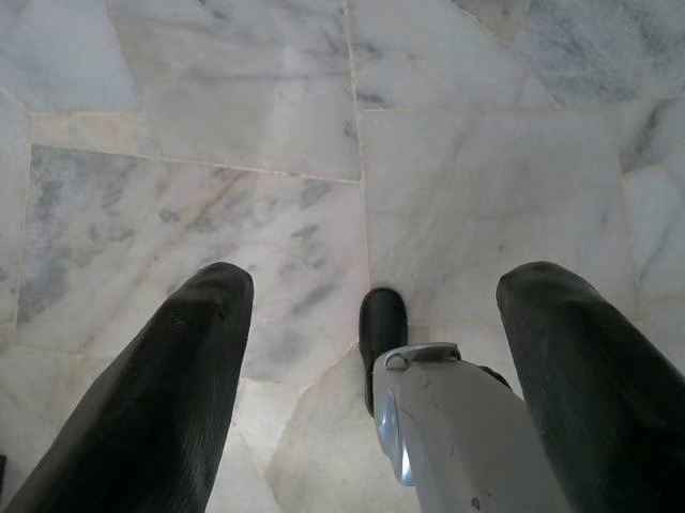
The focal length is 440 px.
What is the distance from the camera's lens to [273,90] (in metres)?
0.641

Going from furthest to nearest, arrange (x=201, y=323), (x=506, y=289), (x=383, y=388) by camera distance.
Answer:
(x=383, y=388) → (x=506, y=289) → (x=201, y=323)

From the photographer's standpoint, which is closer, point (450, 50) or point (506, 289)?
point (506, 289)

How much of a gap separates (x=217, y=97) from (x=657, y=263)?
0.706m

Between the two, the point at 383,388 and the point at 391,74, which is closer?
the point at 383,388

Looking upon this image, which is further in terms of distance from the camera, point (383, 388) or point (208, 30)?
point (208, 30)

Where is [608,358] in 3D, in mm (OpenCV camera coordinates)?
(40, 15, 64)

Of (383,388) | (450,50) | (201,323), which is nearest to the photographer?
(201,323)

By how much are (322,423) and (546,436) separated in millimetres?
614

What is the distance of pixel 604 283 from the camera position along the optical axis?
64.6cm

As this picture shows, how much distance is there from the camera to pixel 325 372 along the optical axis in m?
0.650

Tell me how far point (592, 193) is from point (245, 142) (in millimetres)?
525

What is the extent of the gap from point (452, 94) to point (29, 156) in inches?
25.41

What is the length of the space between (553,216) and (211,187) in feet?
1.692

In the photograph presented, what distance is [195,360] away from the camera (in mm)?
64

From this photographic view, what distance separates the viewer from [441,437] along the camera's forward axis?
0.214 m

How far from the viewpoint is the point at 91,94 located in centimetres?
64.8

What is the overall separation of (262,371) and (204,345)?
0.614 meters

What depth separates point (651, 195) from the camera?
0.639 meters

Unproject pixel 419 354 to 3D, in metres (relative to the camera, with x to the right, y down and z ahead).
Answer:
(0.061, 0.078, 0.349)

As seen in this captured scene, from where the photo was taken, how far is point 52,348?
0.661 meters

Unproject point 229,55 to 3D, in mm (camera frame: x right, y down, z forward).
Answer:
(-171, -304, 641)

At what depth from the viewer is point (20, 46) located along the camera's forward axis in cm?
64.9
